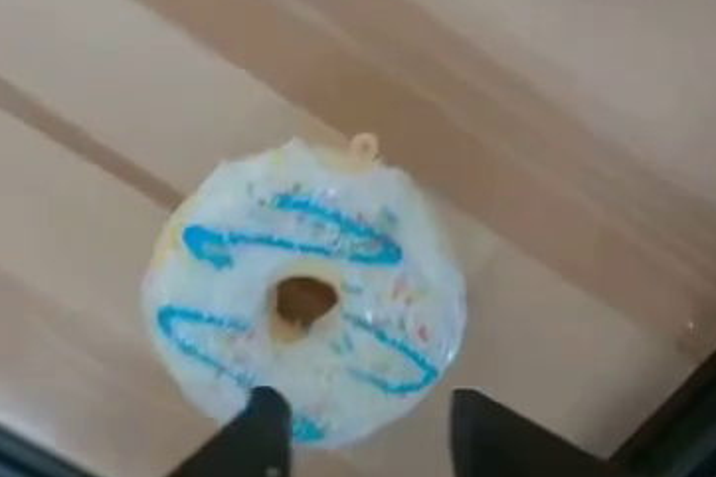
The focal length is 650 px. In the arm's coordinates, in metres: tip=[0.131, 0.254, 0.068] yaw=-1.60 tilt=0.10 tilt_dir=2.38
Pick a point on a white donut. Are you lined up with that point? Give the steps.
White donut: at (301, 210)
Where the gripper would land: (373, 314)
Offset right in the image ≈ -0.017 m
Offset up in the image ≈ 0.024 m
Image right, in the arm's axes = (cos(yaw), sin(yaw)) = (cos(-1.60), sin(-1.60)) = (-0.029, -1.000)
Image up, in the arm's axes = (-sin(yaw), cos(yaw)) = (1.000, -0.029)
Move = offset right * image right + offset up * image up = -0.017 * (-0.029, -1.000) + 0.024 * (1.000, -0.029) = (0.024, 0.016) m
Goal = tip + move = (0.131, 0.254) + (0.024, 0.016) = (0.155, 0.270) m
Distance to move = sqrt(0.024^2 + 0.016^2) = 0.029 m
Lined up (within 0.02 m)? 0.029 >= 0.02, so no
